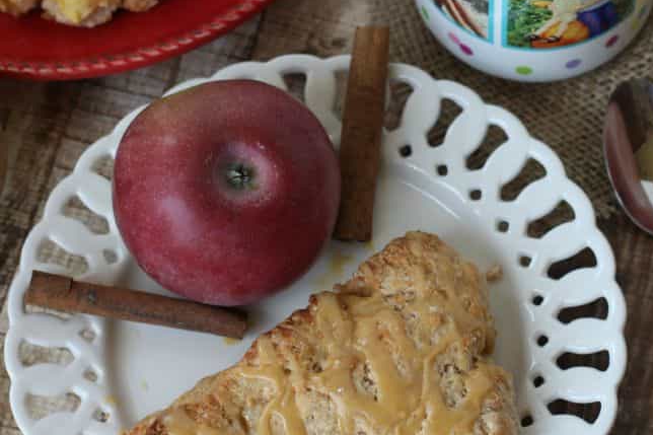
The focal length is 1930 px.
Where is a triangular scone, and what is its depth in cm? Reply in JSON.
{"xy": [355, 390], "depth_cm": 61.2}
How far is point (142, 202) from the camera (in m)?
0.634
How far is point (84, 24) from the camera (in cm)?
69.0
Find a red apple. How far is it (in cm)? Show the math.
Pixel: (225, 190)
Endpoints: (123, 232), (331, 147)
Apparent size = sqrt((331 - 123)**2 + (232 - 147)**2) = 225 px
Physical size ~ 7.4 cm
Distance = focal length * physical size / apparent size = 1930 * 7.4 / 225 = 63.5 cm
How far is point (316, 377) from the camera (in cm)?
61.4
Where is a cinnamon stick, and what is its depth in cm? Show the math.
Pixel: (131, 306)
Endpoints: (28, 286), (245, 324)
Apparent size = sqrt((245 - 28)**2 + (324 - 286)**2) = 220 px
Physical size ~ 7.4 cm
Distance = focal length * physical size / apparent size = 1930 * 7.4 / 220 = 64.9 cm
